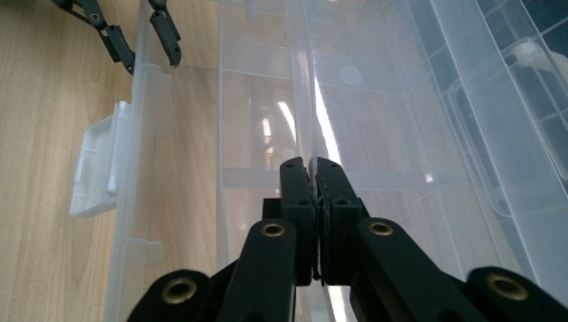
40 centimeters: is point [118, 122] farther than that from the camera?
no

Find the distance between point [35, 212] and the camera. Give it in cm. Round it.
Its depth is about 23 centimeters.

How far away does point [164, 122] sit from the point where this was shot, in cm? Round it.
Around 30 centimeters.

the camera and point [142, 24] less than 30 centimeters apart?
yes

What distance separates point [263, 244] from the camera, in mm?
About 67 millimeters.

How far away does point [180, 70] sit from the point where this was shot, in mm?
The depth is 328 millimeters.

